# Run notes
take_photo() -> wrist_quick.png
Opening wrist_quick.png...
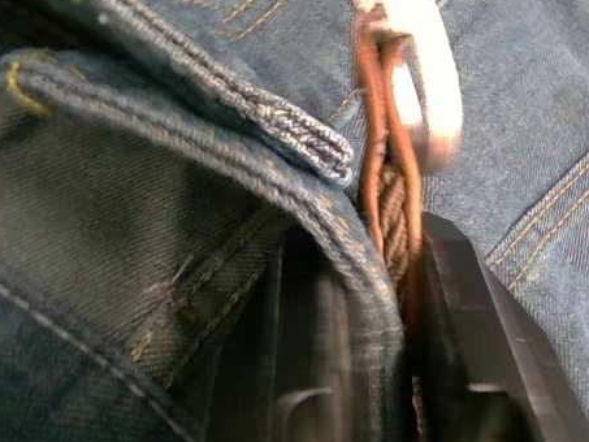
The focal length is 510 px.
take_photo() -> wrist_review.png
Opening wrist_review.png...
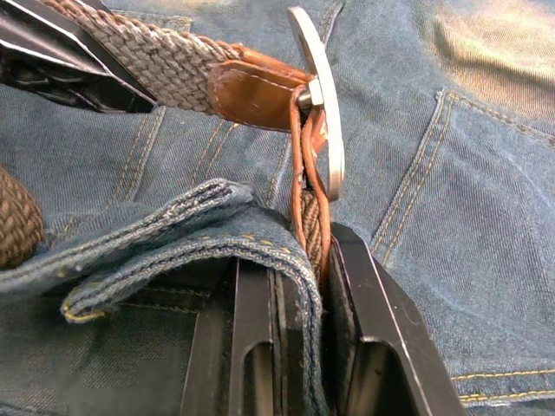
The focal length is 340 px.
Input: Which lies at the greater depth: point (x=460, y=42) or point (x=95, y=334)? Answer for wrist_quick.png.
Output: point (x=460, y=42)
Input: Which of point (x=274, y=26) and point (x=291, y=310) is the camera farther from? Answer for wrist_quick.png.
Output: point (x=274, y=26)
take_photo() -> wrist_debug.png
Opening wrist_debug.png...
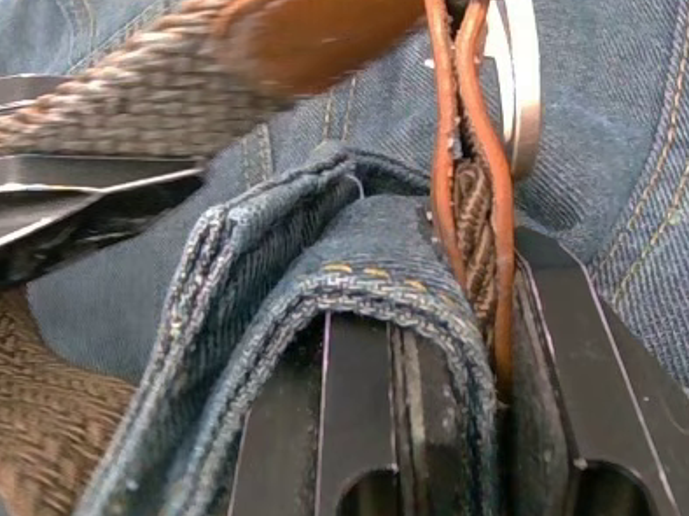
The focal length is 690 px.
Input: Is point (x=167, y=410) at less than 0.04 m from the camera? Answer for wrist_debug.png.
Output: no
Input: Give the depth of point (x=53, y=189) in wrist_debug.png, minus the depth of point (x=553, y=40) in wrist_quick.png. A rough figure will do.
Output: -0.04 m
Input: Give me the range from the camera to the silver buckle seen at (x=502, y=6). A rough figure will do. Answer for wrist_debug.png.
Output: 0.08 m
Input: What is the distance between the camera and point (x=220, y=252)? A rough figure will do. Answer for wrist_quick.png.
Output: 0.10 m
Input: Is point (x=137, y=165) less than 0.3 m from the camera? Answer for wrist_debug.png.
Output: yes
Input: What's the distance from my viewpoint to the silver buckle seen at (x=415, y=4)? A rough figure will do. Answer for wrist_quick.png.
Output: 0.08 m
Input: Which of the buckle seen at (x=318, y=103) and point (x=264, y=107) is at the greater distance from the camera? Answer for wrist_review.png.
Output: point (x=264, y=107)
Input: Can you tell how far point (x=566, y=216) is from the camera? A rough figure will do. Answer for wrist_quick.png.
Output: 0.14 m
